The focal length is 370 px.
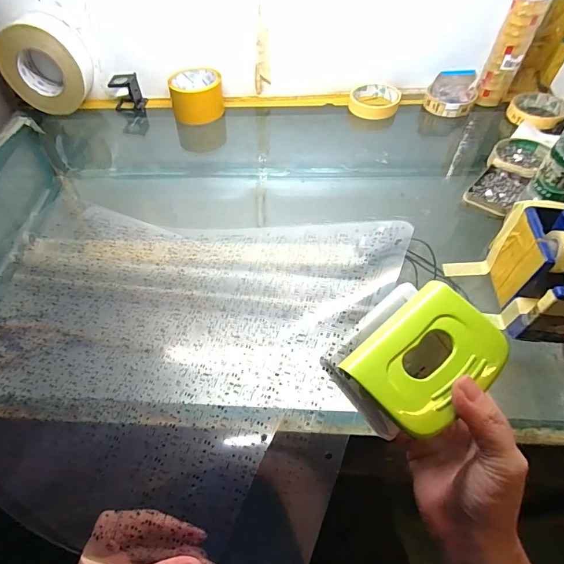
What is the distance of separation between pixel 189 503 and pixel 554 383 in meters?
0.558

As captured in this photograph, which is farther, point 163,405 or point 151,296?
point 151,296

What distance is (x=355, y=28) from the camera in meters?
0.706

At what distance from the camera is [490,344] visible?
0.258 meters

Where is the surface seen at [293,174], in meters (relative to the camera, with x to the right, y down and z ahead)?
(0.020, -0.240, 0.895)

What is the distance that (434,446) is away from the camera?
0.289 metres

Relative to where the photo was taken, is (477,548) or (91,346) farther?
(91,346)

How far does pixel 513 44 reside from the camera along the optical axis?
0.681m

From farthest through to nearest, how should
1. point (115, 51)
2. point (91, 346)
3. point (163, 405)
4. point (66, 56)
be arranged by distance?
1. point (115, 51)
2. point (66, 56)
3. point (91, 346)
4. point (163, 405)

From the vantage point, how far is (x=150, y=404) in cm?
29.4

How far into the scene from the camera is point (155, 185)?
928 millimetres

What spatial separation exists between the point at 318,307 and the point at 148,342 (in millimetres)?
174

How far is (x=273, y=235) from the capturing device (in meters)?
0.408

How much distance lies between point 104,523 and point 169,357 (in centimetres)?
14.1

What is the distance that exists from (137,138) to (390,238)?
2.209 feet

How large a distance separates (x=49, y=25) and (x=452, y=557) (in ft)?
3.010

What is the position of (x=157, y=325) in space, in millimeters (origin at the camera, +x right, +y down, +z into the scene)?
(-130, 46, 370)

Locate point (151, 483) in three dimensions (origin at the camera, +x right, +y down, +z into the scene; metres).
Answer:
(-0.100, 0.155, 0.261)

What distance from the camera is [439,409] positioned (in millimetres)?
238

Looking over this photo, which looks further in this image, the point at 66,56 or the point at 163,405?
the point at 66,56

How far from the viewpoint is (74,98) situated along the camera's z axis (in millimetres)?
709

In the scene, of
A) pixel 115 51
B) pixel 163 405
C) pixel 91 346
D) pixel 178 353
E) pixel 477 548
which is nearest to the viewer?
pixel 477 548

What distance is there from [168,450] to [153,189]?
31.38 inches
